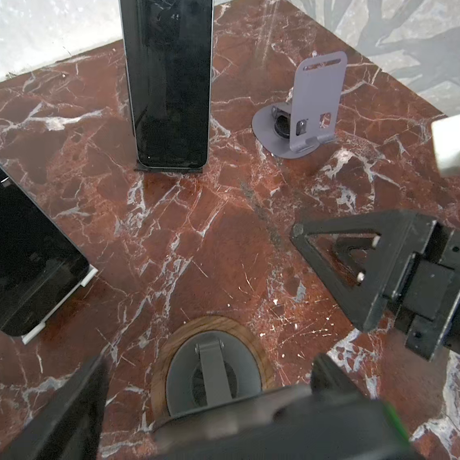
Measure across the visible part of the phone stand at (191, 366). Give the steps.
Actual size ≈ 9.0 cm
Edge pixels: (151, 380), (260, 345)
Size in the image = √((260 − 151)² + (380 − 345)²) = 114 px
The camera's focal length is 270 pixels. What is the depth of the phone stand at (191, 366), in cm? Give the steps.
Depth = focal length × actual size ÷ size in the image = 270 × 9.0 ÷ 114 = 21.3 cm
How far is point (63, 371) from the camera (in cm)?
21.3
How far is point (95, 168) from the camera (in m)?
0.299
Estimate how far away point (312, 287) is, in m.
0.254
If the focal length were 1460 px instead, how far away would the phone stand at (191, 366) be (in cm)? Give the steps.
Depth = focal length × actual size ÷ size in the image = 1460 × 9.0 ÷ 114 = 115.3 cm
